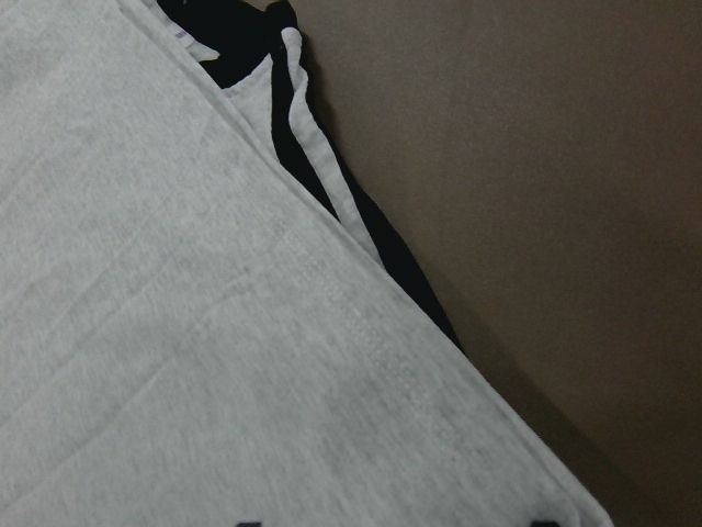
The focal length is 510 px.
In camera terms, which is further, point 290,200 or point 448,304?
point 290,200

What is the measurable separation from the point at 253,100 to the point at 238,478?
0.541 ft

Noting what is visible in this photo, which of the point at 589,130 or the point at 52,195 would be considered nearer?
the point at 589,130

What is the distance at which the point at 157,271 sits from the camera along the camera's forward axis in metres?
0.238

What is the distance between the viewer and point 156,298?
0.233 metres

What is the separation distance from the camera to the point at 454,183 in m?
0.185

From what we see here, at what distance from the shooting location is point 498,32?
0.193 meters

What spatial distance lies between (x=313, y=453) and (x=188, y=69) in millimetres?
202

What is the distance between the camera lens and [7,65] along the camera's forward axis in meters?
0.344

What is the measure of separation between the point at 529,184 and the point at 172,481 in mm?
177

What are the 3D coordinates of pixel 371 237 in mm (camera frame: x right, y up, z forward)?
(7, 9, 192)

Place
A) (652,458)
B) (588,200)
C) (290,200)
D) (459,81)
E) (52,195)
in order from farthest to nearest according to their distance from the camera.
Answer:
(52,195) → (290,200) → (459,81) → (588,200) → (652,458)

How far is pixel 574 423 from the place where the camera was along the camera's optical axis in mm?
148

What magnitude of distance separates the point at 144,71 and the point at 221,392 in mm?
187

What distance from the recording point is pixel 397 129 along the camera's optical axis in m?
0.202

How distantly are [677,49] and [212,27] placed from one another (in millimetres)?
214

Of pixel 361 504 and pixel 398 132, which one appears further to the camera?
pixel 398 132

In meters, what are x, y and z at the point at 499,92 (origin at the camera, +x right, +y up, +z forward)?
(0.054, 0.062, 0.186)

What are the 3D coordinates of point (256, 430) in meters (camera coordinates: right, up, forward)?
(-0.037, -0.064, 0.193)

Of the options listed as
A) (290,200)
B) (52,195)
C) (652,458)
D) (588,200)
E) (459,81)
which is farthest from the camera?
(52,195)

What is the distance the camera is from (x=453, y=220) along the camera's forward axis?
18.1cm

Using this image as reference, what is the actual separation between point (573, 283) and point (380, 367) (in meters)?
0.069

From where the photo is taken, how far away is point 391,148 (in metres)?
0.201
